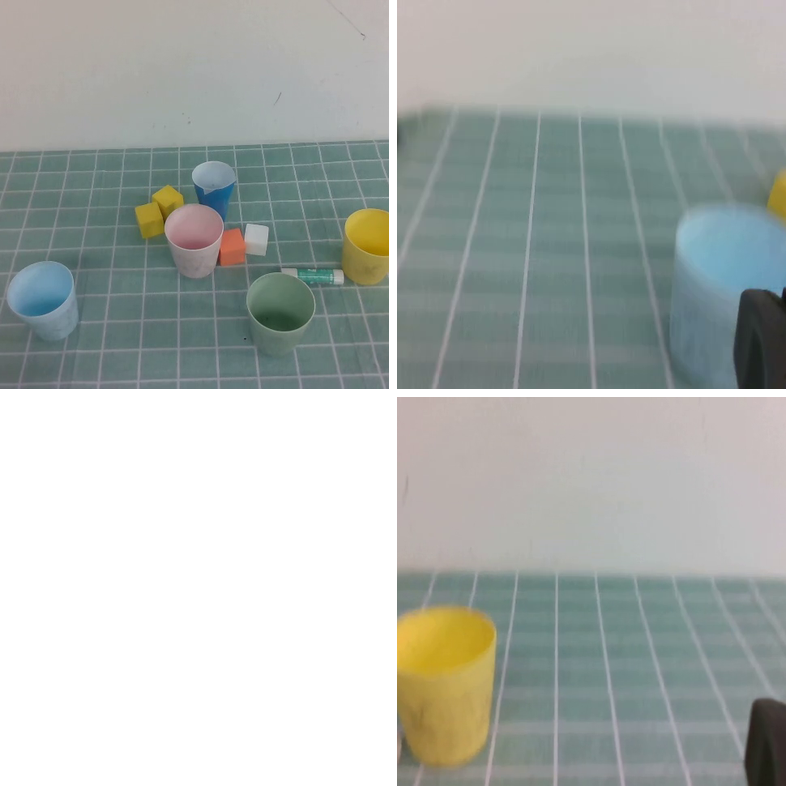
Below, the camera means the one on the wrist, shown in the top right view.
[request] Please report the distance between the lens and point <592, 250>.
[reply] About 40.5 centimeters.
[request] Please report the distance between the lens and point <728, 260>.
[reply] About 33.1 centimeters.
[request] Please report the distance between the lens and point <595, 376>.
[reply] About 30.8 centimeters.
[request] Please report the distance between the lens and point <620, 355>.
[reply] About 32.3 centimeters.
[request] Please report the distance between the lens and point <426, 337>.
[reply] About 32.1 centimeters.
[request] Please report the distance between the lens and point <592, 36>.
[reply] About 55.4 centimeters.
